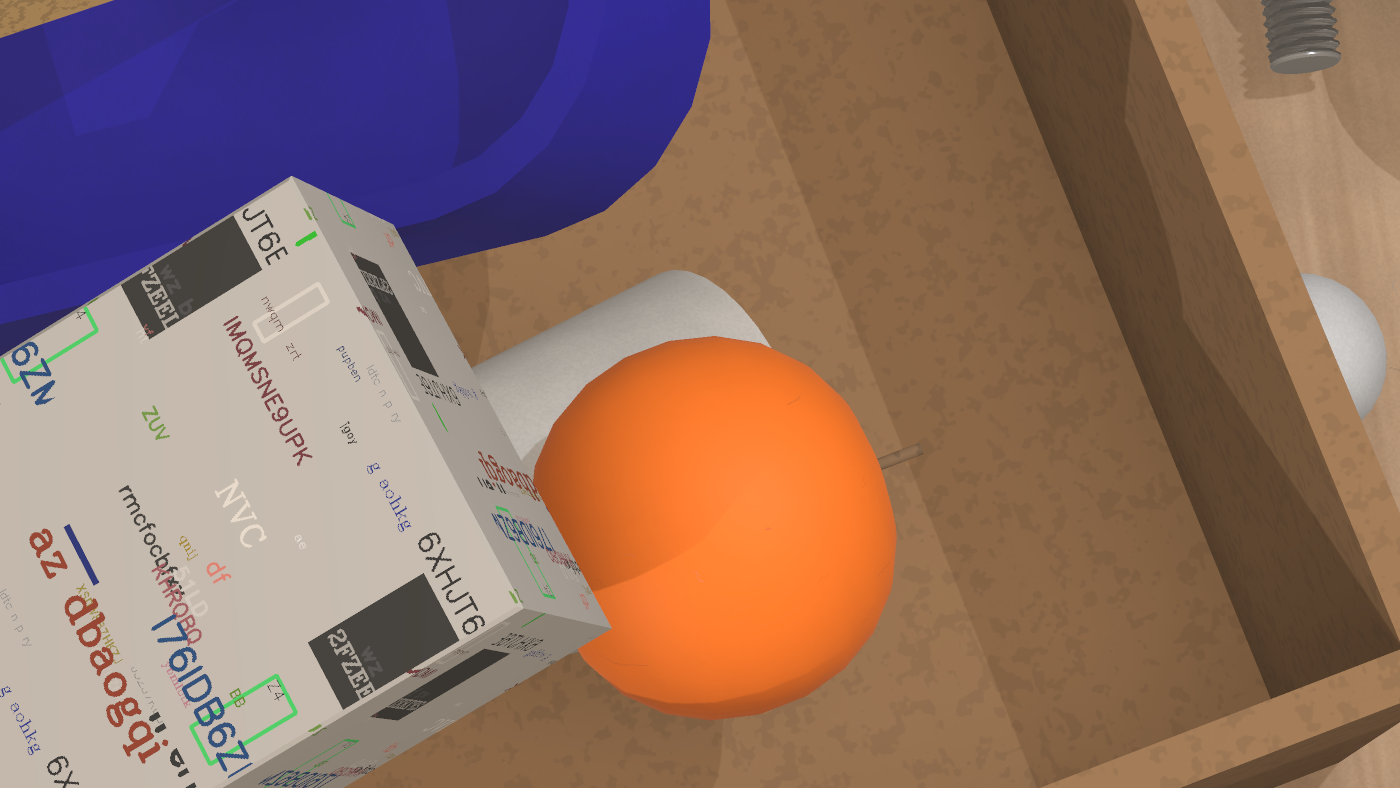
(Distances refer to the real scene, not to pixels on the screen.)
point-to-point distance the spot at (19,584)–the spot at (381,32) - 164 mm
the spot at (117,141) range from camera - 931 mm
distance from camera to the spot at (217,209) - 919 mm
the spot at (681,285) observed depth - 948 mm
which nearer the spot at (19,584) or the spot at (665,753) - the spot at (19,584)
distance camera to the spot at (381,32) - 903 mm
the spot at (1122,529) → the spot at (665,753) length - 116 mm
